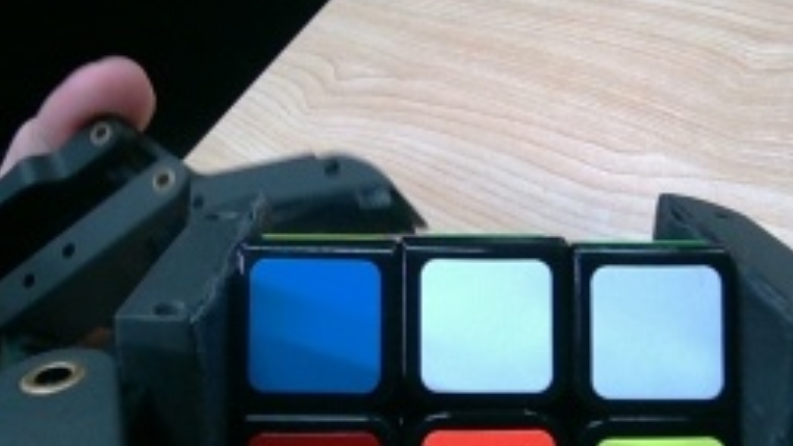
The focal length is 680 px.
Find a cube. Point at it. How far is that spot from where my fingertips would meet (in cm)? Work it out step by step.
Where the fingertips would meet: pixel (460, 242), depth ≈ 11.2 cm
Cube: pixel (482, 329), depth ≈ 8.1 cm
Forward = object depth − fingertip depth = 8.1 − 11.2 = -3.1 cm
Right of the fingertips ≈ 0.0 cm
Down from the fingertips ≈ 0.9 cm
Distance = √(forward² + right² + down²) = √((-3.1)² + 0.0² + 0.9²) = 3.2 cm
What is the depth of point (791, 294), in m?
0.072
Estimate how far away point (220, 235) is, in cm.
8.7
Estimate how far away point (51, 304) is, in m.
0.131
